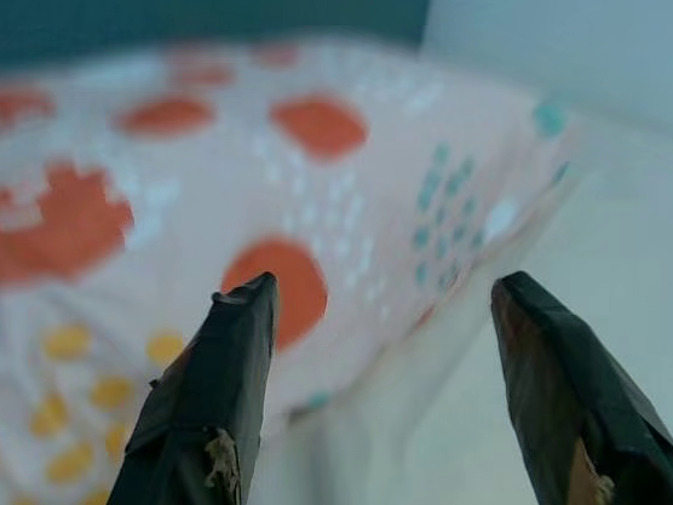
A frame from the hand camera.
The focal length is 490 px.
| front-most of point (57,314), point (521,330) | point (521,330) |
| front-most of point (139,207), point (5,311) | point (5,311) |
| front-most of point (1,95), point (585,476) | point (585,476) |
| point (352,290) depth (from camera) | 27 centimetres |
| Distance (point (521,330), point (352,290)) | 18 centimetres |
